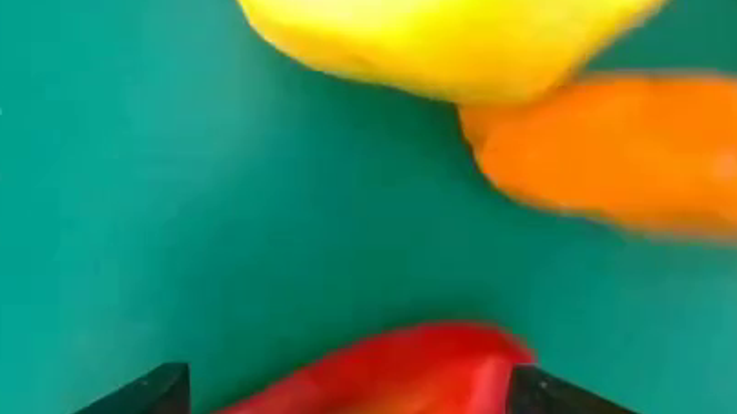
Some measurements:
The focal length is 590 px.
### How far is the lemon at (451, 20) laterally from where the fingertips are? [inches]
right: 0.5 inches

